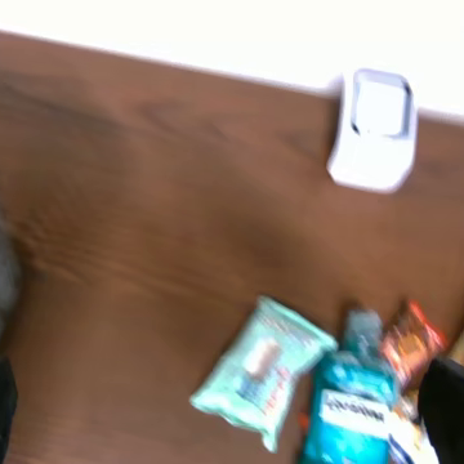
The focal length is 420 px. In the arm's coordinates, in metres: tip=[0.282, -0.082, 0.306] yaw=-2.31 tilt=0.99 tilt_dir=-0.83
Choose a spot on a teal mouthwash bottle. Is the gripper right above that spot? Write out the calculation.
Teal mouthwash bottle: at (355, 382)
Where the gripper would land: (162, 451)
Error right in the picture: about 0.163 m
Error up in the picture: about 0.054 m
Picture right, in the arm's axes = (cos(yaw), sin(yaw)) = (cos(-2.31), sin(-2.31)) = (-0.674, -0.739)
Picture up, in the arm's axes = (-sin(yaw), cos(yaw)) = (0.739, -0.674)
Move = error right * picture right + error up * picture up = 0.163 * (-0.674, -0.739) + 0.054 * (0.739, -0.674) = (-0.070, -0.157) m
New position = tip + move = (0.282, -0.082) + (-0.070, -0.157) = (0.212, -0.239) m
Distance to move = sqrt((-0.070)^2 + (-0.157)^2) = 0.172 m
Lined up (within 0.02 m)? 0.172 >= 0.02, so no
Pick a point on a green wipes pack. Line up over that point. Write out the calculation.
Green wipes pack: at (280, 347)
Where the gripper would land: (162, 451)
Error right in the picture: about 0.101 m
Error up in the picture: about 0.085 m
Picture right, in the arm's axes = (cos(yaw), sin(yaw)) = (cos(-2.31), sin(-2.31)) = (-0.674, -0.739)
Picture up, in the arm's axes = (-sin(yaw), cos(yaw)) = (0.739, -0.674)
Move = error right * picture right + error up * picture up = 0.101 * (-0.674, -0.739) + 0.085 * (0.739, -0.674) = (-0.005, -0.132) m
New position = tip + move = (0.282, -0.082) + (-0.005, -0.132) = (0.277, -0.214) m
Distance to move = sqrt((-0.005)^2 + (-0.132)^2) = 0.132 m
Lined up before moving (within 0.02 m)? 0.132 >= 0.02, so no
